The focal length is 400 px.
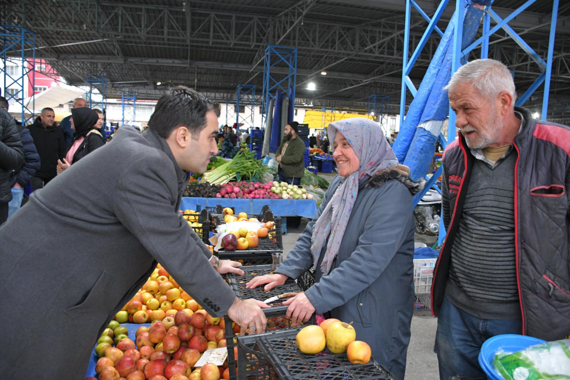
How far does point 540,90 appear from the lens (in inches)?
848

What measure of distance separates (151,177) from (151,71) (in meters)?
24.5

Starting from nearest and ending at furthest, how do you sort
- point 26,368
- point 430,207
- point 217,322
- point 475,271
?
point 26,368 < point 475,271 < point 217,322 < point 430,207

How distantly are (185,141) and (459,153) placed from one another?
51.1 inches

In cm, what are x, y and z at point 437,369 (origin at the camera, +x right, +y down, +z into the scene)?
(119, 140, 312)

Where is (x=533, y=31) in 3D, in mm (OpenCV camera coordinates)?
(7581, -4838, 12250)

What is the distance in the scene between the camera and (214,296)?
1.52 meters

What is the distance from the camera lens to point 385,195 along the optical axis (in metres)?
1.86

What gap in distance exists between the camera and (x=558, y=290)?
1.58 m

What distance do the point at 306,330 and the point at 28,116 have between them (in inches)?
691

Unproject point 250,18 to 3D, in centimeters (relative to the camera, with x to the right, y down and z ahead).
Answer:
(-121, -603, 1412)

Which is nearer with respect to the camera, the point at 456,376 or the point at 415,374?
the point at 456,376

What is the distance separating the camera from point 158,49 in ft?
58.0

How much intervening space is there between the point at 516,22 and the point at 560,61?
28.8 ft

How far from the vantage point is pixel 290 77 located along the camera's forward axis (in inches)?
531

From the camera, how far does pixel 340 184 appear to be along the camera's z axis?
212 cm

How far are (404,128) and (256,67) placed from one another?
1528 cm

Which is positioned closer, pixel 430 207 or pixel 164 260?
pixel 164 260

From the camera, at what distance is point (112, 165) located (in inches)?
53.8

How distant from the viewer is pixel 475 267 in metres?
1.77

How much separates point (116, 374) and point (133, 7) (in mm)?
13832

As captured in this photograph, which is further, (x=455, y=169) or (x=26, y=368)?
(x=455, y=169)

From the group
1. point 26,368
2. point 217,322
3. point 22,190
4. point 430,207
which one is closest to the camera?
point 26,368
